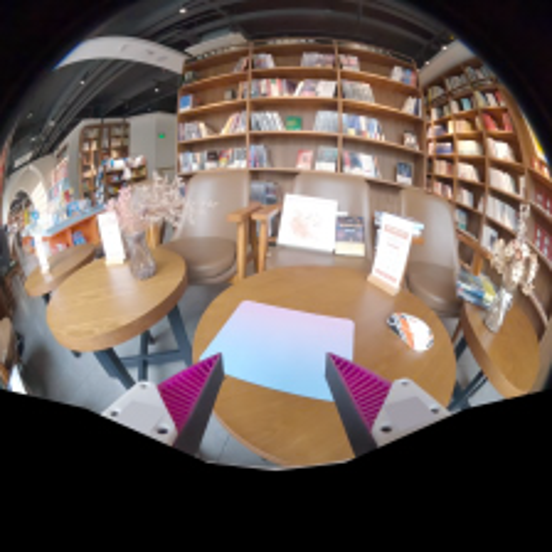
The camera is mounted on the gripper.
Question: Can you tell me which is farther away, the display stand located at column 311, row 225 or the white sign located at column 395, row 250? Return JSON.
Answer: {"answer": "display stand"}

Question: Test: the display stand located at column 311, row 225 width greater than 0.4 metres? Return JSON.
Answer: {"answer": false}

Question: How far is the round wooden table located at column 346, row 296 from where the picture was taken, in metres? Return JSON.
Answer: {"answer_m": 0.54}

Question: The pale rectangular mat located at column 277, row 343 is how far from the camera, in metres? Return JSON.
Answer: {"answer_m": 0.40}

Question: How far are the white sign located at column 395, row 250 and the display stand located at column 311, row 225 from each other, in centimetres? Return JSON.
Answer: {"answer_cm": 61}

